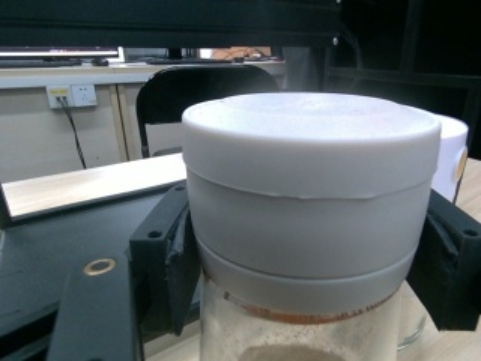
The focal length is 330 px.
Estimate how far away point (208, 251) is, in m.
0.073
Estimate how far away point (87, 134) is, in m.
1.419
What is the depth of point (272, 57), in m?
2.214
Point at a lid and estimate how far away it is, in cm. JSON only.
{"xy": [308, 187], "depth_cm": 5.7}
